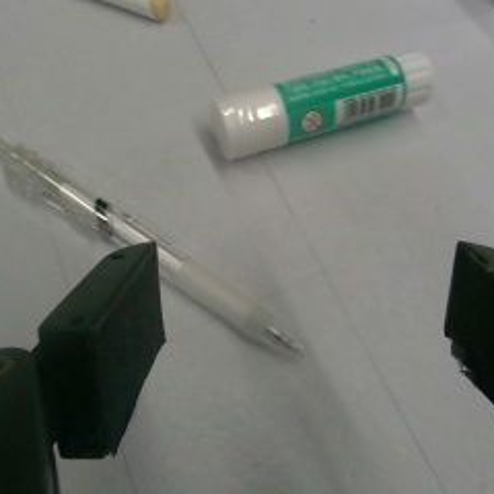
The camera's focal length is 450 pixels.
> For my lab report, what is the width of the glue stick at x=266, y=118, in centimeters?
about 2.3 cm
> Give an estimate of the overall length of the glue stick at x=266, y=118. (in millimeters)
about 97 mm
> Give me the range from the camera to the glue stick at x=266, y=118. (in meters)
about 0.178 m
